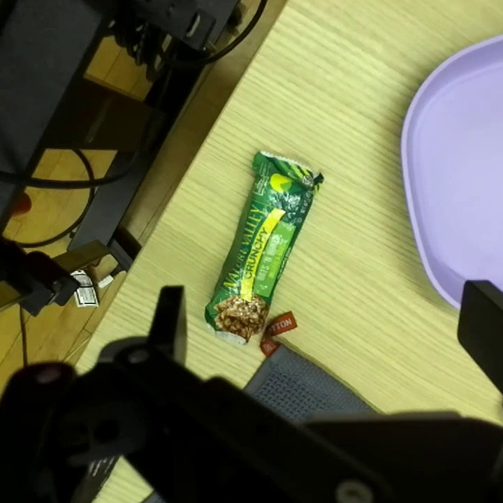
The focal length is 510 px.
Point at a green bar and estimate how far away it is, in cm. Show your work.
Pixel: (263, 247)
Opposite edges: (221, 337), (292, 160)
Size in pixels = sqrt((292 - 221)**2 + (337 - 160)**2) = 191 px
True size ~ 13.3 cm
Depth = focal length * true size / size in pixels = 510 * 13.3 / 191 = 35.5 cm
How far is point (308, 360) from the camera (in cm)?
37.7
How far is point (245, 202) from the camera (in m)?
0.353
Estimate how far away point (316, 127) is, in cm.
35.1
